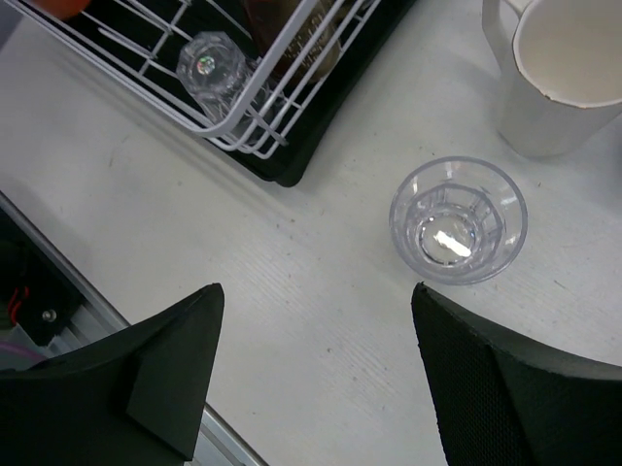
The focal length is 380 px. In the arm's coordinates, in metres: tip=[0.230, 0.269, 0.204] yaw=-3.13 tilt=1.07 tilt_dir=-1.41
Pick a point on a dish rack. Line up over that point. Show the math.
Dish rack: at (132, 39)
Where the gripper would land: (376, 296)
Error right in the image ≈ -0.232 m
Error up in the image ≈ 0.257 m
Image right, in the arm's axes = (cos(yaw), sin(yaw)) = (cos(-3.13), sin(-3.13)) = (-1.000, -0.012)
Image up, in the arm's axes = (-sin(yaw), cos(yaw)) = (0.012, -1.000)
Move = error right × image right + error up × image up = -0.232 × (-1.000, -0.012) + 0.257 × (0.012, -1.000) = (0.235, -0.254) m
Target = tip + move = (0.230, 0.269) + (0.235, -0.254) = (0.465, 0.015) m
Distance to move = √(0.235² + (-0.254)²) = 0.346 m
Lined up already (within 0.02 m)? 0.346 ≥ 0.02, so no
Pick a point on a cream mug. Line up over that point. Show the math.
Cream mug: at (560, 63)
Where the gripper would land: (376, 296)
Error right in the image ≈ 0.134 m
Error up in the image ≈ 0.147 m
Image right, in the arm's axes = (cos(yaw), sin(yaw)) = (cos(-3.13), sin(-3.13)) = (-1.000, -0.012)
Image up, in the arm's axes = (-sin(yaw), cos(yaw)) = (0.012, -1.000)
Move = error right × image right + error up × image up = 0.134 × (-1.000, -0.012) + 0.147 × (0.012, -1.000) = (-0.132, -0.149) m
Target = tip + move = (0.230, 0.269) + (-0.132, -0.149) = (0.098, 0.120) m
Distance to move = √((-0.132)² + (-0.149)²) = 0.199 m
Lined up already (within 0.02 m)? 0.199 ≥ 0.02, so no
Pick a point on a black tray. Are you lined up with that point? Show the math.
Black tray: at (284, 169)
Where the gripper would land: (376, 296)
Error right in the image ≈ -0.068 m
Error up in the image ≈ 0.105 m
Image right, in the arm's axes = (cos(yaw), sin(yaw)) = (cos(-3.13), sin(-3.13)) = (-1.000, -0.012)
Image up, in the arm's axes = (-sin(yaw), cos(yaw)) = (0.012, -1.000)
Move = error right × image right + error up × image up = -0.068 × (-1.000, -0.012) + 0.105 × (0.012, -1.000) = (0.069, -0.104) m
Target = tip + move = (0.230, 0.269) + (0.069, -0.104) = (0.299, 0.165) m
Distance to move = √(0.069² + (-0.104)²) = 0.125 m
Lined up (within 0.02 m)? 0.125 ≥ 0.02, so no
